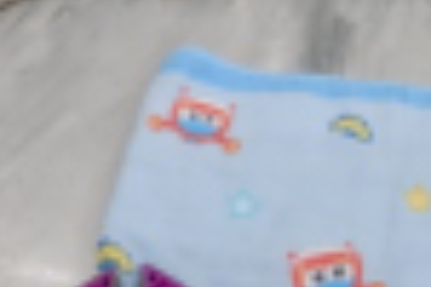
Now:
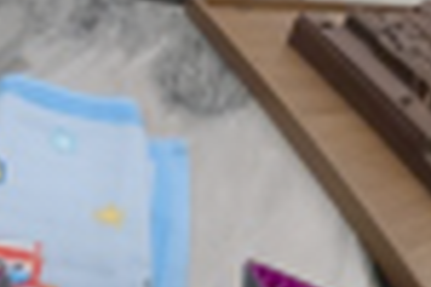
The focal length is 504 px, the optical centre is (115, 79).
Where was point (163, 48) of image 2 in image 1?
out of view
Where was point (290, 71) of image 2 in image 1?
out of view
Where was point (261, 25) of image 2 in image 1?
out of view
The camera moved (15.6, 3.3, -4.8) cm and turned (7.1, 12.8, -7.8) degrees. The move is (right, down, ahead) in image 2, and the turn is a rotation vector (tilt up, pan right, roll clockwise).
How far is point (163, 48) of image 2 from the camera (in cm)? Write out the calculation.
Same point in image 1: out of view, so can't triangulate
Depth ≈ 44.4 cm
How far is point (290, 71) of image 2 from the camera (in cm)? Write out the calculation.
Same point in image 1: out of view, so can't triangulate
Depth ≈ 43.6 cm
